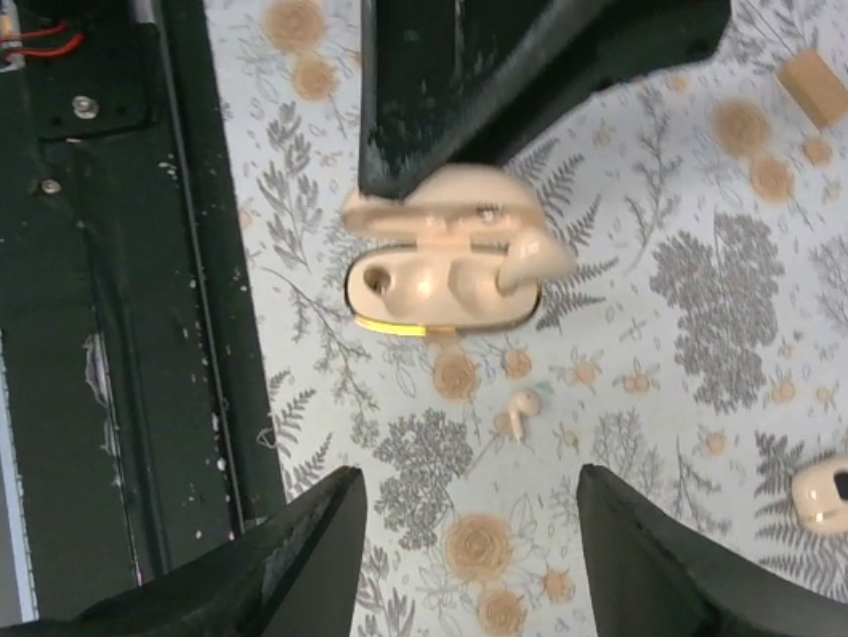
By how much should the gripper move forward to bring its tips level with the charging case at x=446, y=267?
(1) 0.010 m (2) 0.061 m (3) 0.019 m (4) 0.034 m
2
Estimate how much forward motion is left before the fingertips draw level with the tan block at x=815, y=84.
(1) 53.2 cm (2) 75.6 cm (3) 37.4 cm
3
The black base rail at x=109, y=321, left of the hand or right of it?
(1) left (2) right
1
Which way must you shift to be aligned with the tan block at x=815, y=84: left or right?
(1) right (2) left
1
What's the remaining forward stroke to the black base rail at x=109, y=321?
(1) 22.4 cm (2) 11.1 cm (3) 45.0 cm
1
